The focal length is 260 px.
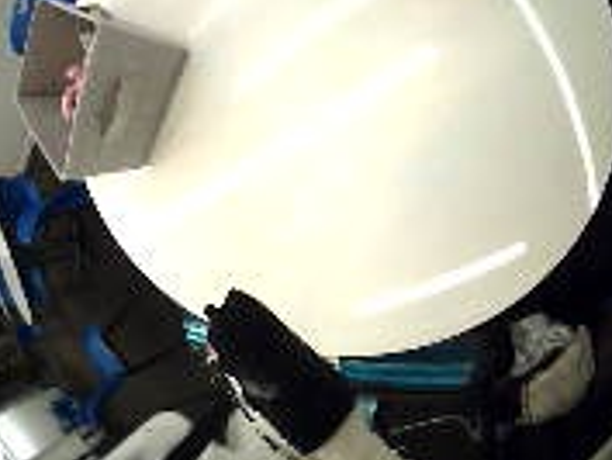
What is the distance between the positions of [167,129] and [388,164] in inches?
13.18

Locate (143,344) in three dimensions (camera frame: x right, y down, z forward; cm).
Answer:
(-140.4, 112.3, 203.7)

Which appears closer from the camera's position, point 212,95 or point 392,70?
point 392,70

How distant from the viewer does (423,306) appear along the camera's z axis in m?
0.324

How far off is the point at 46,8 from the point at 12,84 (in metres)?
2.418

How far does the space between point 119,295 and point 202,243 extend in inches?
87.71

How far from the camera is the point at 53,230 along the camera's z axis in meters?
1.967

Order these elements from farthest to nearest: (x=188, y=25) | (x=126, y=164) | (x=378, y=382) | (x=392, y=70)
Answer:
(x=378, y=382) > (x=126, y=164) > (x=188, y=25) > (x=392, y=70)

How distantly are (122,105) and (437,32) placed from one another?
384mm

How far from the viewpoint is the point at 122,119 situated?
26.4cm

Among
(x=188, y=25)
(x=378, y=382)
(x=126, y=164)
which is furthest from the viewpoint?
(x=378, y=382)

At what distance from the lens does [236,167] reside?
1.130 feet

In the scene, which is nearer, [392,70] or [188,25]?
[392,70]

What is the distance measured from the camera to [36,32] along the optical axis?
8.73 inches

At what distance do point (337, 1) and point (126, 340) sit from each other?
2.964 metres

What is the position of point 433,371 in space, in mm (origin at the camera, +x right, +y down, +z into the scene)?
(226, 243, 414)

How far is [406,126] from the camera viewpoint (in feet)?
0.880

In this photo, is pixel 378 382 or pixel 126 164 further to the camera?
pixel 378 382

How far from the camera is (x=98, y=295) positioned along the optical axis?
210.9 cm

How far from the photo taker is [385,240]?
31.5cm

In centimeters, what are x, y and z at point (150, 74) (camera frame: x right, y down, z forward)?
(-20.4, -21.1, 27.1)

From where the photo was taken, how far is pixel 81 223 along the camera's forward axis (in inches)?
75.10

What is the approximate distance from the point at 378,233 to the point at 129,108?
35.6 centimetres
